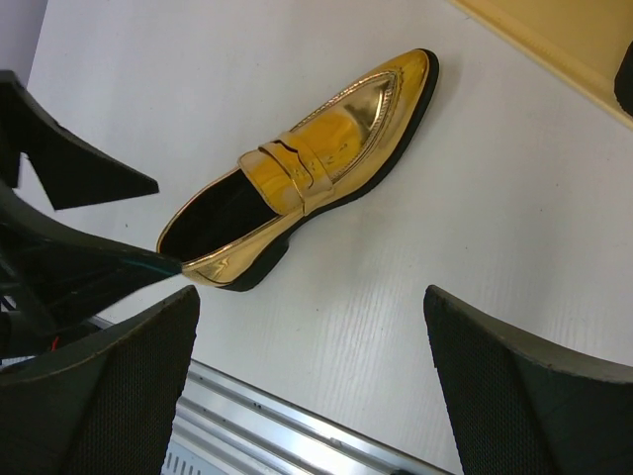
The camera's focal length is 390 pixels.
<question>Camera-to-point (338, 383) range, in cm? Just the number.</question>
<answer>34.9</answer>
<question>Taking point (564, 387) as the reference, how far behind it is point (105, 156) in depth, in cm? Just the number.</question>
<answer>22.0</answer>
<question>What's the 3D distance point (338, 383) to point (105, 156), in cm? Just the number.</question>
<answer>26.9</answer>
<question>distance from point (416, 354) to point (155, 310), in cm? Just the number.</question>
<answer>25.5</answer>
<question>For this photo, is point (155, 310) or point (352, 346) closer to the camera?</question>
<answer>point (155, 310)</answer>
